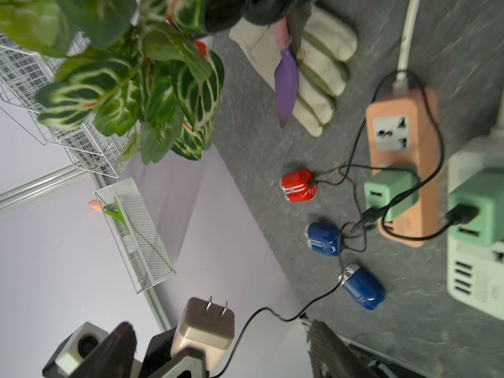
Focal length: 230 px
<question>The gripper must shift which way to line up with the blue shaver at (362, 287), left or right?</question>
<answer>right</answer>
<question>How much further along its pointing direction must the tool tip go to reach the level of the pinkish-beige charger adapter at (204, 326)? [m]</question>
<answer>roughly 0.056 metres</answer>
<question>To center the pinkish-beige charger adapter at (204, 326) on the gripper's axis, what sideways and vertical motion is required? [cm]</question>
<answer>left 1.2 centimetres, then down 6.8 centimetres</answer>
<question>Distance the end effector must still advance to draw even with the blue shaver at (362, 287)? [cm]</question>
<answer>roughly 22.7 centimetres</answer>
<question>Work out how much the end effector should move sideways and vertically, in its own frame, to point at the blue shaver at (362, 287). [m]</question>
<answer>right 0.234 metres, then down 0.201 metres</answer>
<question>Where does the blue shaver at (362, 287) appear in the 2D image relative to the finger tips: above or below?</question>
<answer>above</answer>
